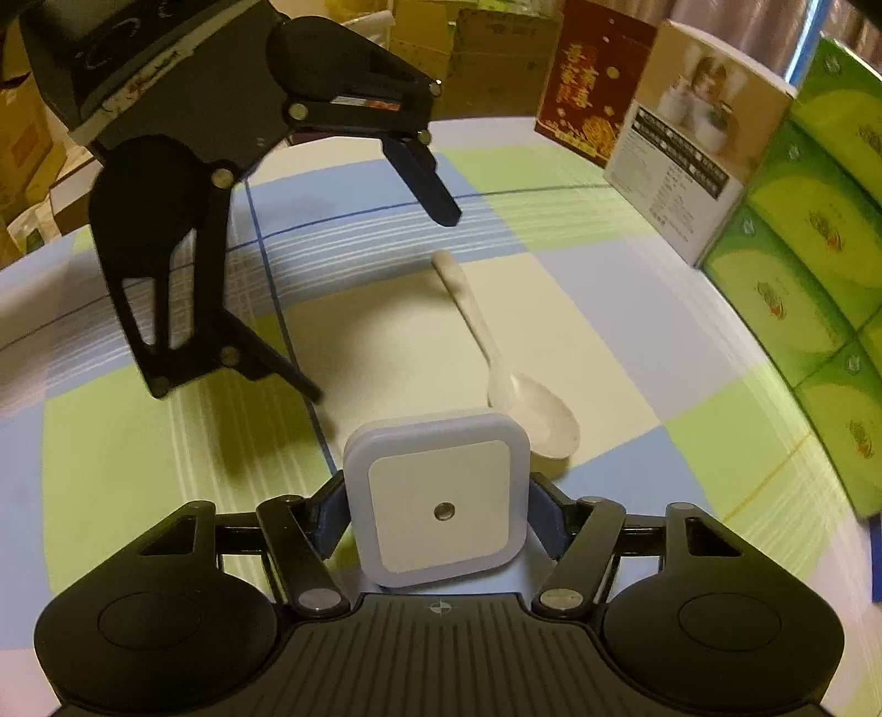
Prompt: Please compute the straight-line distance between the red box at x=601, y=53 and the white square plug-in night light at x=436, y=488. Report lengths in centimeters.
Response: 38.9 cm

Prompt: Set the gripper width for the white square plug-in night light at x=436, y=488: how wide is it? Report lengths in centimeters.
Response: 5.6 cm

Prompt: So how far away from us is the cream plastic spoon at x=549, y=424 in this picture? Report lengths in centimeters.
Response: 18.6 cm

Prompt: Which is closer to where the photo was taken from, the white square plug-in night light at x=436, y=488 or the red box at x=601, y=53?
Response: The white square plug-in night light

